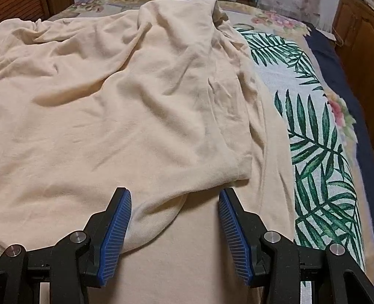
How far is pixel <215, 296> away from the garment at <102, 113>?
about 13.8 cm
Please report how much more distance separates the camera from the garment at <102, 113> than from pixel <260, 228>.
about 7.2 cm
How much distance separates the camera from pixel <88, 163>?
about 13.6 cm
